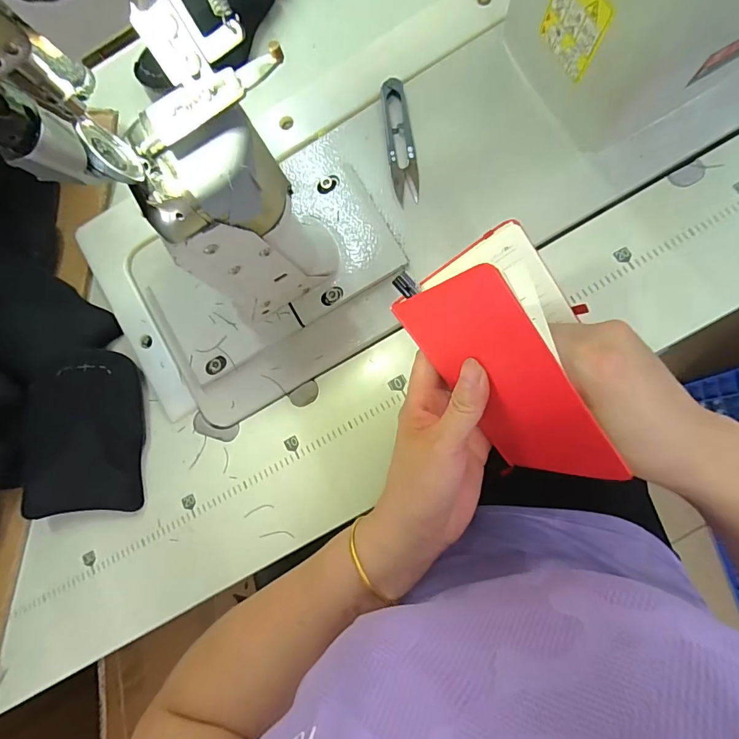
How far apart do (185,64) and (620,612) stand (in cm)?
29.5

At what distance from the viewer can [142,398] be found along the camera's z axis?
1.234 ft

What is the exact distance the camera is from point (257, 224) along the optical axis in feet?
0.763

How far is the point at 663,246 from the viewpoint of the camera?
13.02 inches

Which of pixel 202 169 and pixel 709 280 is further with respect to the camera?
pixel 709 280

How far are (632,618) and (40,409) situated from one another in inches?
16.71

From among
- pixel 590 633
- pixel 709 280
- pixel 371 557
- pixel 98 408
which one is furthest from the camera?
pixel 98 408

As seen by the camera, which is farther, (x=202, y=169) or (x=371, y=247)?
(x=371, y=247)

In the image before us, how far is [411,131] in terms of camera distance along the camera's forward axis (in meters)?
0.359

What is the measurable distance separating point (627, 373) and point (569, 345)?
2.9 cm

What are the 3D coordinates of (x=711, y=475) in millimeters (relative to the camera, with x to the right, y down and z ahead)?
(176, 55, 223)

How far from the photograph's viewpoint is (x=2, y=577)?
14.49 inches

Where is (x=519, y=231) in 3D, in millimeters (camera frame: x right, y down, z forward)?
(91, -84, 263)

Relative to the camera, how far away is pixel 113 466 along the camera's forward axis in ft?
1.185

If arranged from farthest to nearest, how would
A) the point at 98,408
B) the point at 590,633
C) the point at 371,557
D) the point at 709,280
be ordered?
the point at 98,408 → the point at 709,280 → the point at 371,557 → the point at 590,633

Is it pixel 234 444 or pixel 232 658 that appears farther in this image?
pixel 234 444

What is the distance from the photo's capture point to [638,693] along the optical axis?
0.530 ft

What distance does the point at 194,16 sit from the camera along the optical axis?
0.171 metres

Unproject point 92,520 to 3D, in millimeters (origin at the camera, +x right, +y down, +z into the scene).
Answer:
(-237, 129, 371)

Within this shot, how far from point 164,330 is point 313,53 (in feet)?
0.968

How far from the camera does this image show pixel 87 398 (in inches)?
14.22

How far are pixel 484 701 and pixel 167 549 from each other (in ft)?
0.928

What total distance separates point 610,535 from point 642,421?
0.708 feet
